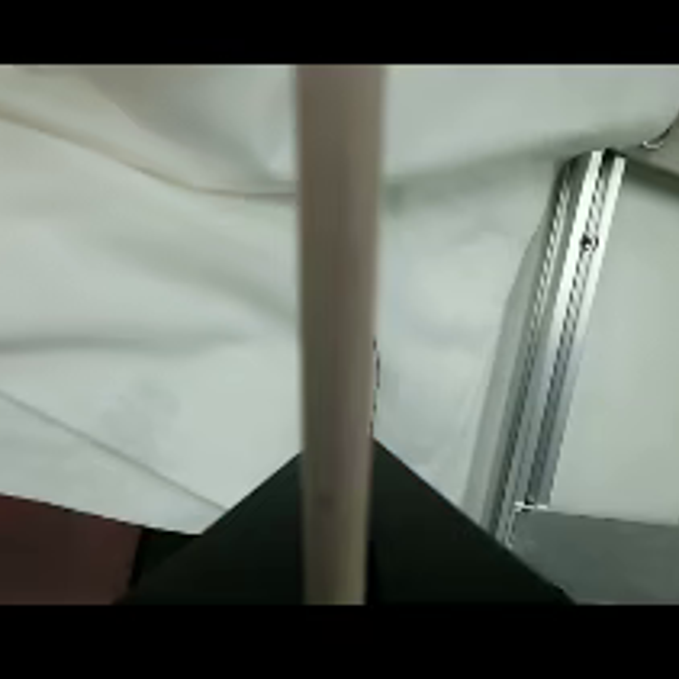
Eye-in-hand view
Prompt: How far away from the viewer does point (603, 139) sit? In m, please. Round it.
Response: 0.31 m.

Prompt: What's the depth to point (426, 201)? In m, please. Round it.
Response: 0.32 m.

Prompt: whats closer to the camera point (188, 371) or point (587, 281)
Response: Point (188, 371).

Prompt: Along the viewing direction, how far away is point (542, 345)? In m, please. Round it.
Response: 0.34 m.

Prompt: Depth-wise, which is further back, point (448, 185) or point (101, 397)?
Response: Point (448, 185).

